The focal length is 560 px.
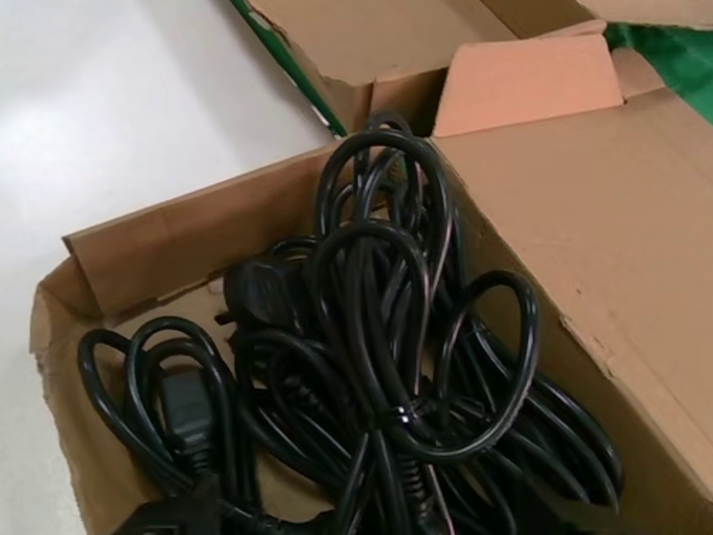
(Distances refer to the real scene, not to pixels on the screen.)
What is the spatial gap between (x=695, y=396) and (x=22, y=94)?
427mm

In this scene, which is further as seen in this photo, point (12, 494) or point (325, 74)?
point (325, 74)

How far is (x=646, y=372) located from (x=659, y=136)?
19.6 cm

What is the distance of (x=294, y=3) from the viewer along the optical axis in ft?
1.385

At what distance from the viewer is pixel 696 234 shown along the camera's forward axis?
33.5cm

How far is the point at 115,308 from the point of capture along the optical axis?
27.0cm

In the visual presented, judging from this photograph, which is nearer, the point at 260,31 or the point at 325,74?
the point at 325,74

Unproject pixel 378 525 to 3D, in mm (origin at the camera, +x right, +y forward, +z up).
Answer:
(9, 221, -103)

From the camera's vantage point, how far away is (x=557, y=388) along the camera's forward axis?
25.2cm

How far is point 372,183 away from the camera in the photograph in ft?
0.754

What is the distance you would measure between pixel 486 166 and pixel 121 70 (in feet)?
0.840

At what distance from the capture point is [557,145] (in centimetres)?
34.9

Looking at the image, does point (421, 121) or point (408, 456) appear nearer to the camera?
point (408, 456)

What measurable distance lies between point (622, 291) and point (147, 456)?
23.9 cm

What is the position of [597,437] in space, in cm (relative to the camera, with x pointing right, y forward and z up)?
(10.3, 24.2, -7.3)

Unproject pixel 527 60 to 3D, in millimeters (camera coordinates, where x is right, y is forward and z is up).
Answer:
(102, 338, 124)

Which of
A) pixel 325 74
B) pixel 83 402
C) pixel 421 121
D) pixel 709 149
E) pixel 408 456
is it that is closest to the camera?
pixel 408 456

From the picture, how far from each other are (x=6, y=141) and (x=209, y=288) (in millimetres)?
173

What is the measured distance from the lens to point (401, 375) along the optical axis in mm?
205

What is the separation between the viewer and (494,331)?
0.285 metres

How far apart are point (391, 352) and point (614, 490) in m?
0.116

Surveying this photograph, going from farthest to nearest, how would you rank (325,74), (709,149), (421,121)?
(709,149)
(421,121)
(325,74)

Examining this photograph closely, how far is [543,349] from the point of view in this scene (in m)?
0.275
